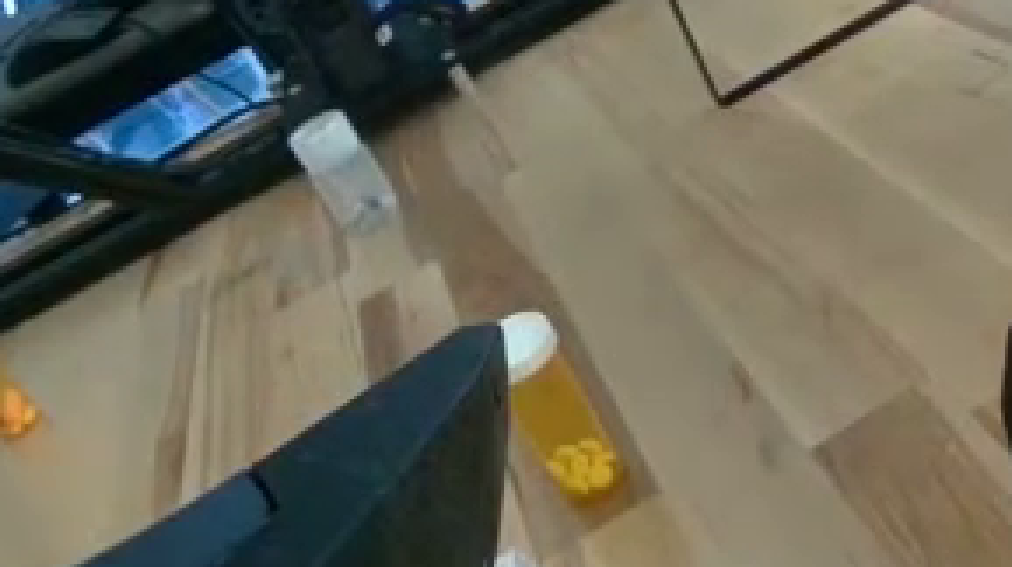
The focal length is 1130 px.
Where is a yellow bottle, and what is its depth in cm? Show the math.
Position in the image: (555, 414)
Edges: (505, 318), (597, 495)
Size in the image = √((597 − 505)² + (495 − 318)²) = 199 px
Actual size ≈ 6.5 cm
Depth = focal length × actual size / size in the image = 1130 × 6.5 / 199 = 36.9 cm
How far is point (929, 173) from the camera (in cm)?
43.7
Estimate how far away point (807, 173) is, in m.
0.47
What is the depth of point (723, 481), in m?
0.34
